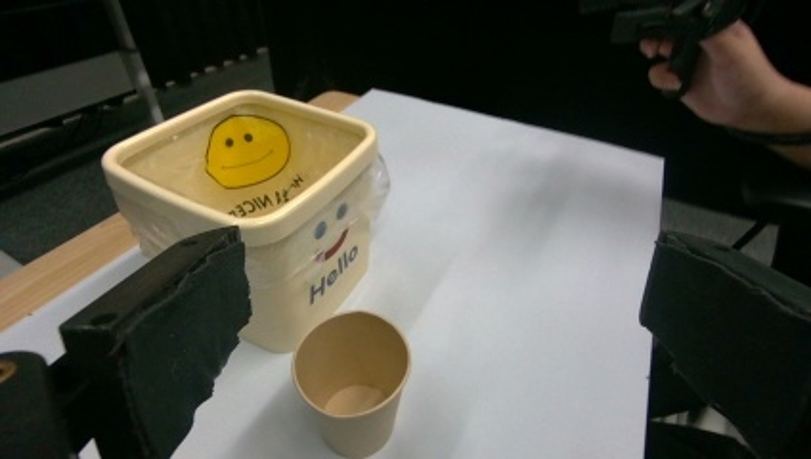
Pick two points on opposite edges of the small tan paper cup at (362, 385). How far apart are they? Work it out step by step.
Real size ≈ 8.7 cm
Endpoints: (328, 321), (389, 436)
Apparent size = √((389 − 328)² + (436 − 321)²) = 130 px
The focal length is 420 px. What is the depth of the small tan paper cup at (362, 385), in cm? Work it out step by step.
Depth = focal length × real size / apparent size = 420 × 8.7 / 130 = 28.1 cm
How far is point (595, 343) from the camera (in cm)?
36.7
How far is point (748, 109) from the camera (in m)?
0.40
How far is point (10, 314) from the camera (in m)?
0.39
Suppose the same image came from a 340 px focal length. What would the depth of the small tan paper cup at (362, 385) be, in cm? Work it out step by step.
Depth = focal length × real size / apparent size = 340 × 8.7 / 130 = 22.8 cm
